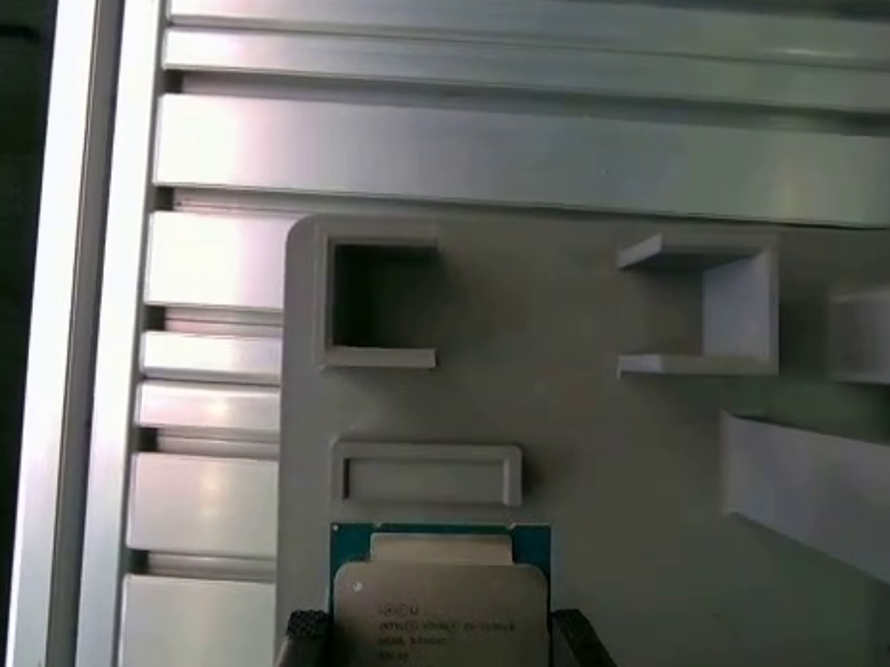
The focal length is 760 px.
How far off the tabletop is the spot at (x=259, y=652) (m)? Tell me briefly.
Relative to the tabletop, the height of the spot at (x=259, y=652) is 0.000 m.
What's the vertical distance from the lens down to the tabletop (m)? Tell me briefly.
The lens's height over the tabletop is 0.250 m.
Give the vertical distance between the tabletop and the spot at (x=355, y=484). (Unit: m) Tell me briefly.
Relative to the tabletop, the height of the spot at (x=355, y=484) is 0.016 m.
